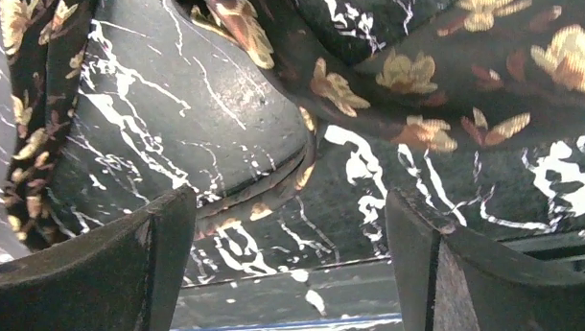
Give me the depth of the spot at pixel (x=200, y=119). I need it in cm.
27.4 cm
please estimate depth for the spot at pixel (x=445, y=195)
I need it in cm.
25.0 cm
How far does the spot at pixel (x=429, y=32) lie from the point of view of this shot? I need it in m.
0.189 m
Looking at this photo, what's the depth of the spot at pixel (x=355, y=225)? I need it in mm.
289 mm
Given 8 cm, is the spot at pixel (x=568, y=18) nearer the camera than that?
No
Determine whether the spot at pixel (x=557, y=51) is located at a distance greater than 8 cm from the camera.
Yes
